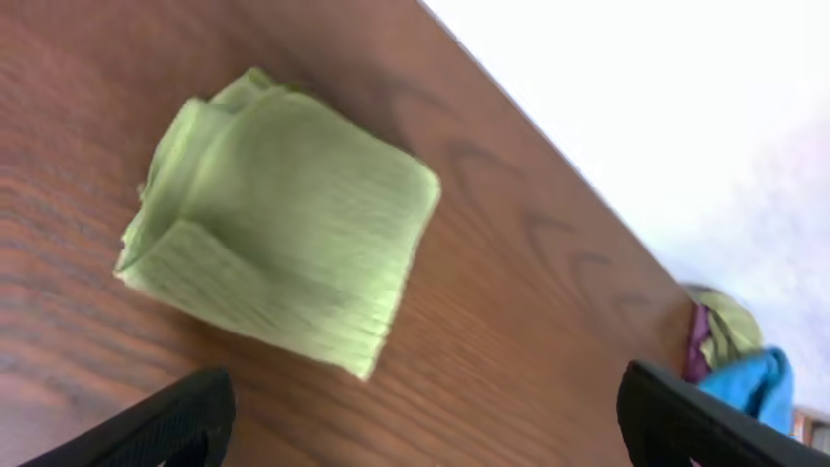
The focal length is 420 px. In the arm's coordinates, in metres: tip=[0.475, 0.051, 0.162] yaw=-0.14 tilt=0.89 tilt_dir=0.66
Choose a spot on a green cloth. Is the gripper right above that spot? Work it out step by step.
Green cloth: pixel (272, 235)
Going straight down, the gripper lands at: (204, 329)
Offset right in the picture ~ 0.016 m
Offset up in the picture ~ 0.048 m
Picture right, in the arm's axes = (cos(yaw), sin(yaw)) = (cos(-0.14), sin(-0.14)) = (0.990, -0.140)
Picture up, in the arm's axes = (-sin(yaw), cos(yaw)) = (0.140, 0.990)
Move = offset right * picture right + offset up * picture up = 0.016 * (0.990, -0.140) + 0.048 * (0.140, 0.990) = (0.023, 0.045) m
New position = tip + move = (0.475, 0.051) + (0.023, 0.045) = (0.498, 0.096) m
Length of the move = sqrt(0.023**2 + 0.045**2) = 0.051 m
Lined up (within 0.02 m)? 0.051 >= 0.02, so no
